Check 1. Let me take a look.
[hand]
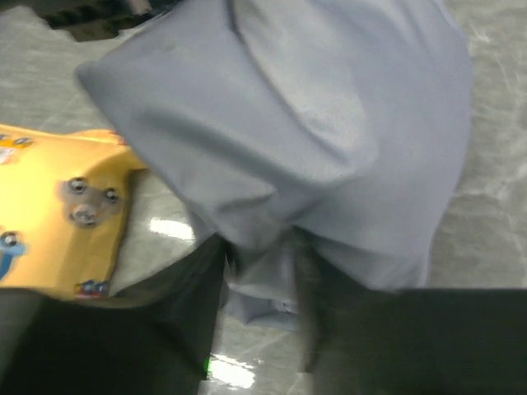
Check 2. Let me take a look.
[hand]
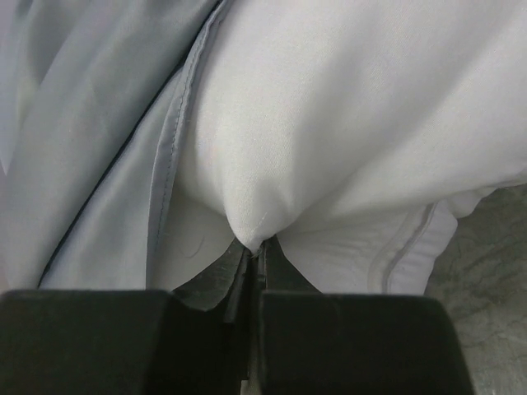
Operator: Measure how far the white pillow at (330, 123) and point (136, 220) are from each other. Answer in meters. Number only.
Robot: 0.098
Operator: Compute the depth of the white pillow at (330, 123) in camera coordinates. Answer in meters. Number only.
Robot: 0.107
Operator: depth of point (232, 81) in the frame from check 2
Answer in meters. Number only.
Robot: 0.115
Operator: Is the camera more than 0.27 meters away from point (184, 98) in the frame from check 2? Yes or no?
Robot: No
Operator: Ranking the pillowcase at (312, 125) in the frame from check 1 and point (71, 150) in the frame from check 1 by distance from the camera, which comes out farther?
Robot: point (71, 150) in the frame from check 1
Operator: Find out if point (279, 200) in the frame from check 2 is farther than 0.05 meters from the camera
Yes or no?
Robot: Yes
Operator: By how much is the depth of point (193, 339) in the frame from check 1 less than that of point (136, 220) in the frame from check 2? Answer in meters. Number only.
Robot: 0.064
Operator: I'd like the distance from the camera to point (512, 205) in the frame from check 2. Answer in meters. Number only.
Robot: 0.181
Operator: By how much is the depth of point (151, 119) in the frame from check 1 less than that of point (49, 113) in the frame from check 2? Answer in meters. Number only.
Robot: 0.035
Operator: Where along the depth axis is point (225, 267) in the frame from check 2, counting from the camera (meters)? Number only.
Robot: 0.096
